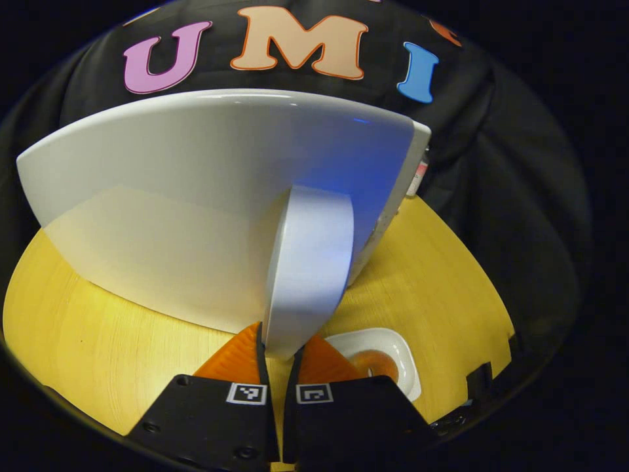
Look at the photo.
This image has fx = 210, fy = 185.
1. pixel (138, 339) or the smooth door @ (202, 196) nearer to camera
The smooth door @ (202, 196), it seems.
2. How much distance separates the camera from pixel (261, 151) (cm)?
Its depth is about 6.5 cm.
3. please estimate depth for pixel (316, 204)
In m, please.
It's 0.071 m away.
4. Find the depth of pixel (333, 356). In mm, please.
Estimated at 90 mm.
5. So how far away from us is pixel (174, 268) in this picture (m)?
Somewhere near 0.113 m.
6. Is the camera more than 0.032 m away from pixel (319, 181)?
yes
